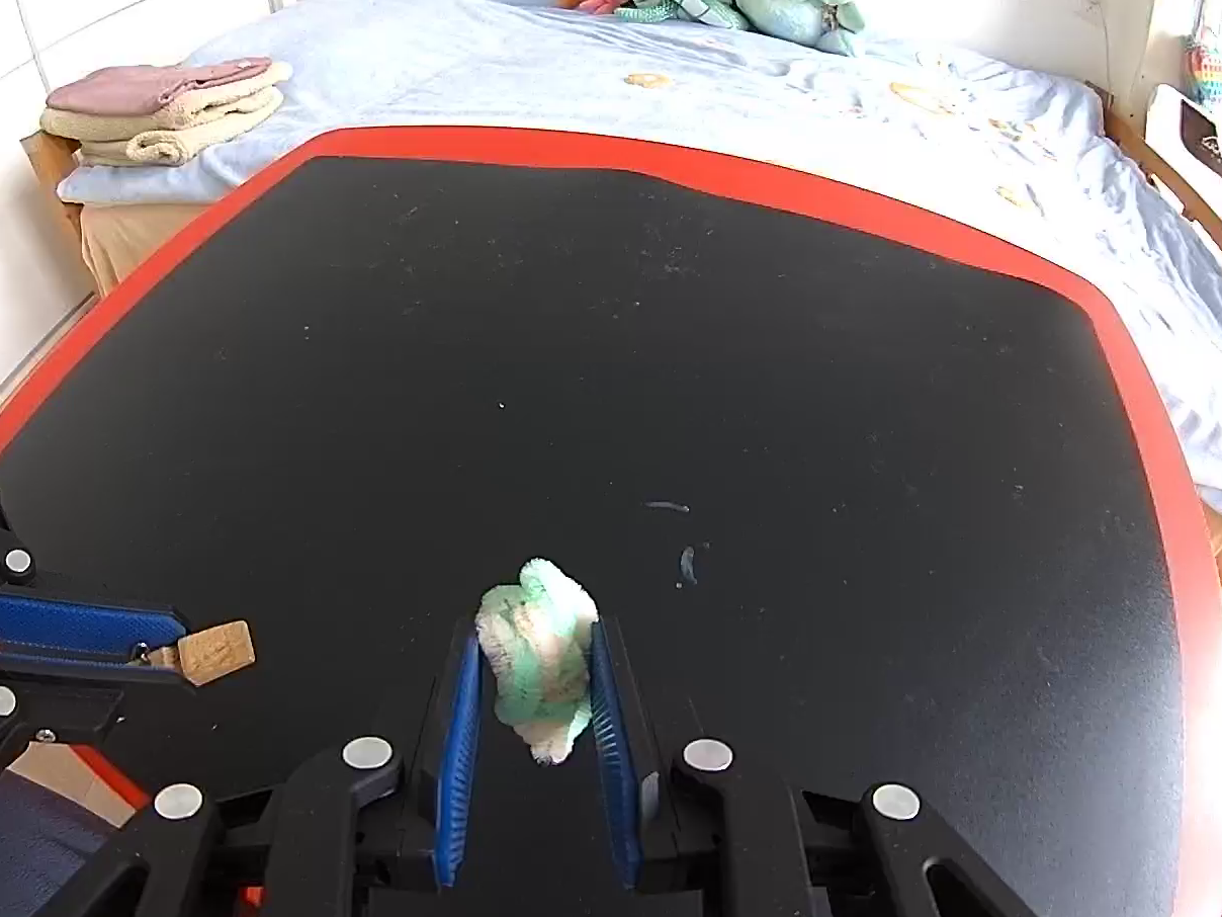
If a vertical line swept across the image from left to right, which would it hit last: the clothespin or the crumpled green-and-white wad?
the crumpled green-and-white wad
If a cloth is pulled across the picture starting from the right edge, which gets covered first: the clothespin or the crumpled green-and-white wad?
the crumpled green-and-white wad
